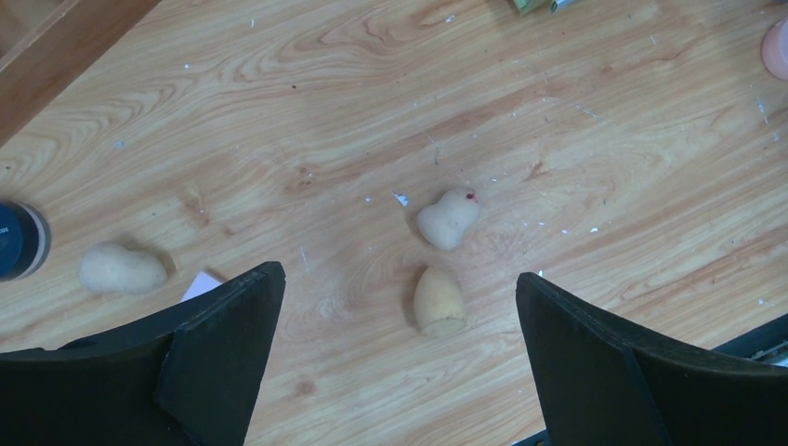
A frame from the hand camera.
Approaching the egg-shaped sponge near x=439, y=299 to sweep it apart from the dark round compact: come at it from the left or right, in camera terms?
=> Left.
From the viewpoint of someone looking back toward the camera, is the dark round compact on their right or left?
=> Right.
